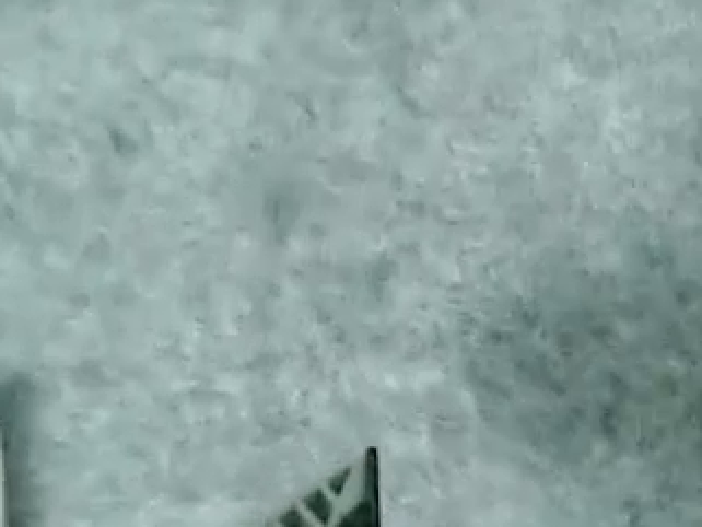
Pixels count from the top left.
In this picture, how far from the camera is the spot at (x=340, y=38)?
Estimated at 18.5 centimetres.

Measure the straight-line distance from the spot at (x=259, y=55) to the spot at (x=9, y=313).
roughly 6.7 centimetres

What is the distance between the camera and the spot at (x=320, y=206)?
It's about 18.3 centimetres away.

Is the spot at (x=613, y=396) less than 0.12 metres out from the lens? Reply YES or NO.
NO

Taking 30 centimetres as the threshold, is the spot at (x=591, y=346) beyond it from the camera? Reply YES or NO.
NO

